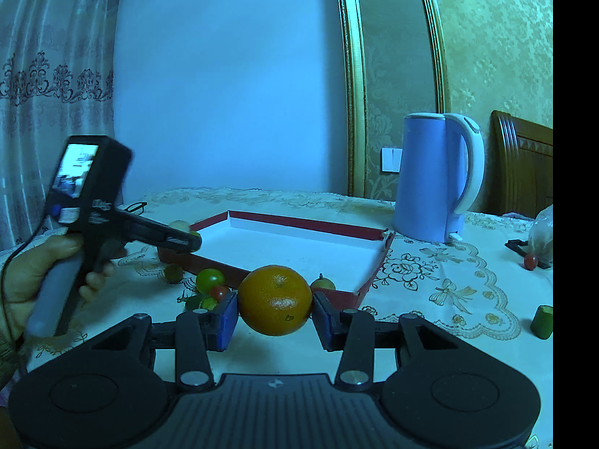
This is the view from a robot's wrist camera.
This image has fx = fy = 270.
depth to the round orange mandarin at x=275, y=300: 11.8cm
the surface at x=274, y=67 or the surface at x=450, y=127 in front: the surface at x=450, y=127
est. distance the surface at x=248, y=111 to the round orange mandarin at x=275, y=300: 113.0cm
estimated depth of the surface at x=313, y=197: 78.3cm
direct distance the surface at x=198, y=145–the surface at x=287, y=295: 121.9cm
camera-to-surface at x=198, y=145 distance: 120.9cm
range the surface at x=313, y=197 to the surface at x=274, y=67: 65.1cm
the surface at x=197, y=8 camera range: 99.4cm
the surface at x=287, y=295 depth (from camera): 12.0cm
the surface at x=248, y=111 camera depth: 111.2cm
